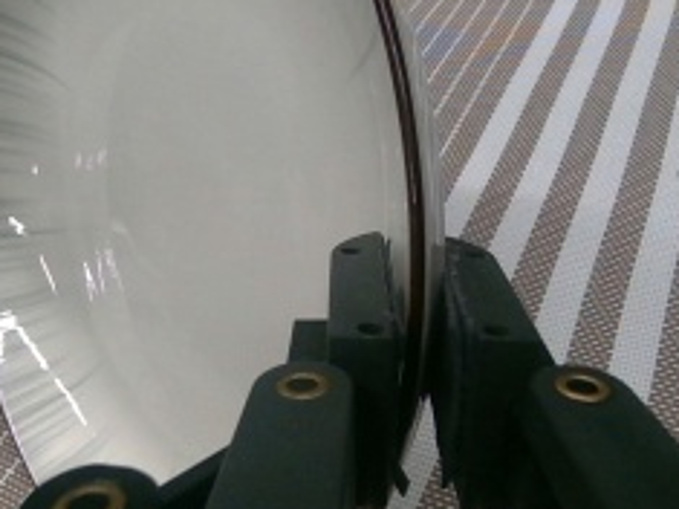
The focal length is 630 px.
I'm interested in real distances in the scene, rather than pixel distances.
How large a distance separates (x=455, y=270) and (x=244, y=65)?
0.070m

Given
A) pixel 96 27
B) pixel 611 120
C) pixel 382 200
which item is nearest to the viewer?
pixel 382 200

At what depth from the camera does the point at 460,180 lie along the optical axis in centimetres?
23.4

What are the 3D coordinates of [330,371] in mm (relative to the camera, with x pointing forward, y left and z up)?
(72, 1, -14)

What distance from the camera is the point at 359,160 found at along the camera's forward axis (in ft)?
0.373

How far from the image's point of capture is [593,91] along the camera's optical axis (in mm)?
254

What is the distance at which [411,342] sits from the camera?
0.286ft

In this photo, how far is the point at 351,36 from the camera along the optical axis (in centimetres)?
10.4

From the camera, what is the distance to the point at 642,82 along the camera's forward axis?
0.823 ft

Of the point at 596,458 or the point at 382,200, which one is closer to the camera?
the point at 596,458

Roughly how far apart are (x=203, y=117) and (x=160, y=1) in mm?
28

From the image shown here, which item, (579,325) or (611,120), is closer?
(579,325)

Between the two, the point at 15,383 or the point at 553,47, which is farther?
the point at 553,47

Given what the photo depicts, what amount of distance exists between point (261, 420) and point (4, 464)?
6.48 inches

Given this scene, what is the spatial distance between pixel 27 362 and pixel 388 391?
0.487 feet

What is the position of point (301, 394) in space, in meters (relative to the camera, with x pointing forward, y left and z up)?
(0.070, 0.004, -0.016)

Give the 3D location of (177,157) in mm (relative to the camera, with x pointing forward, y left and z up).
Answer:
(164, 42, 25)

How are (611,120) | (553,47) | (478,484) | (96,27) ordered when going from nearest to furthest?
(478,484) < (96,27) < (611,120) < (553,47)

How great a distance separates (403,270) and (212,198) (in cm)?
7.5

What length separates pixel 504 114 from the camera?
25.7 centimetres

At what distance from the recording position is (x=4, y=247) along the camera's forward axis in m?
0.190

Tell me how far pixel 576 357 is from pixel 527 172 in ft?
0.272

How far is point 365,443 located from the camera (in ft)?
0.249
